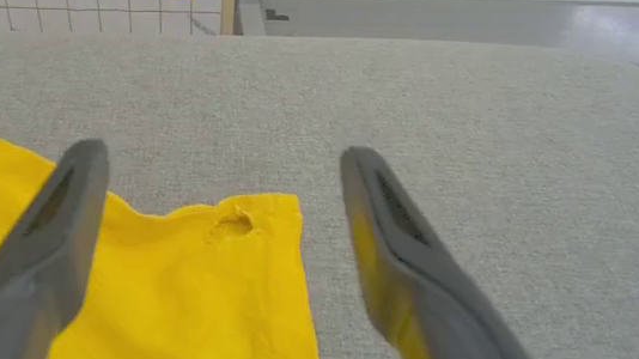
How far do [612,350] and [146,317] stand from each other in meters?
0.179

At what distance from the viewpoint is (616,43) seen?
124.0 cm

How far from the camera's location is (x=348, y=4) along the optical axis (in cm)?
110.7

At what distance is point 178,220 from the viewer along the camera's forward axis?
0.807 feet

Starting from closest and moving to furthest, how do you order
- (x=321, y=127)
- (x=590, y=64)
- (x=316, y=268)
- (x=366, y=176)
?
(x=366, y=176) < (x=316, y=268) < (x=321, y=127) < (x=590, y=64)

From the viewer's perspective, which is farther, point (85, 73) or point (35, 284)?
point (85, 73)

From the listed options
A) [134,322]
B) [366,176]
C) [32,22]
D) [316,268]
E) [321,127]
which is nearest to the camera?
[366,176]

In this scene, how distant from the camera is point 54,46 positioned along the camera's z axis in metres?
0.366

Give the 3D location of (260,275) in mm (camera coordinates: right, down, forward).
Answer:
(-24, 38, 239)

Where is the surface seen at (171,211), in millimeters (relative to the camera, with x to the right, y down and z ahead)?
(-66, 15, 262)

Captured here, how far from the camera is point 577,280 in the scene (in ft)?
0.923

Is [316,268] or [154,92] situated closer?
[316,268]

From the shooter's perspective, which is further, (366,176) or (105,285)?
(105,285)

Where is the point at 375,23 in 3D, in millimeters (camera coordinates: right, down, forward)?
(101, -284, 1092)

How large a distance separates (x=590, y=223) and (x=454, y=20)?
88.3cm

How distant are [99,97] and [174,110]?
0.147 feet

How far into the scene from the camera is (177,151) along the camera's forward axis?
0.294 metres

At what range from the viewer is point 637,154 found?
1.200 ft

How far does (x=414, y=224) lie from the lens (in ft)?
0.303

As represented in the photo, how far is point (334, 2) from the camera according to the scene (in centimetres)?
110.5

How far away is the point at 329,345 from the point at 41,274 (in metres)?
0.167

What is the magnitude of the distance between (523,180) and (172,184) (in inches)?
6.98

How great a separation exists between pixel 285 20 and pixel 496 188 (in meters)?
0.808
